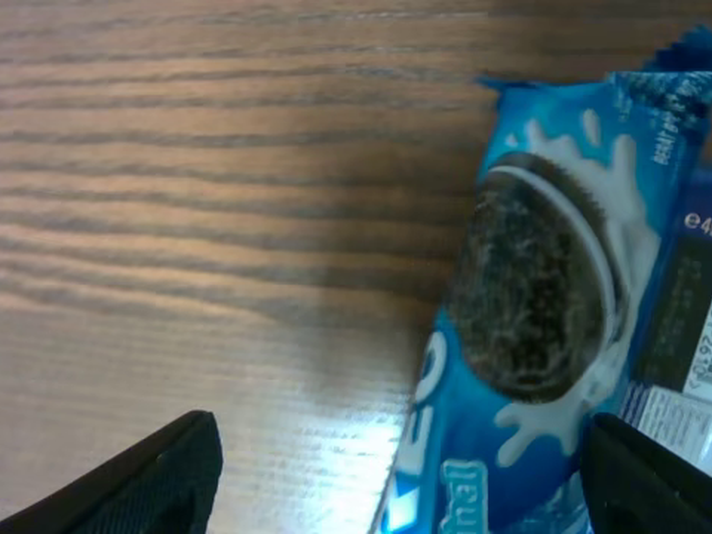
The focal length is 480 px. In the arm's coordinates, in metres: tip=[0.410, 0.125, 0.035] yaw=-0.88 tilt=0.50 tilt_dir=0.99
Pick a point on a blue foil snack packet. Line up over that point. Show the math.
Blue foil snack packet: at (592, 153)
Spot straight below the gripper: (397, 426)
Error right in the picture ≈ 0.037 m
Error up in the picture ≈ 0.056 m
Picture right, in the arm's axes = (cos(yaw), sin(yaw)) = (cos(-0.88), sin(-0.88)) = (0.637, -0.771)
Picture up, in the arm's axes = (-sin(yaw), cos(yaw)) = (0.771, 0.637)
Move = error right × picture right + error up × picture up = 0.037 × (0.637, -0.771) + 0.056 × (0.771, 0.637) = (0.067, 0.007) m
Goal = tip + move = (0.410, 0.125) + (0.067, 0.007) = (0.477, 0.132) m
Length of the move = √(0.067² + 0.007²) = 0.067 m
Already lined up (within 0.02 m)? 0.067 ≥ 0.02, so no
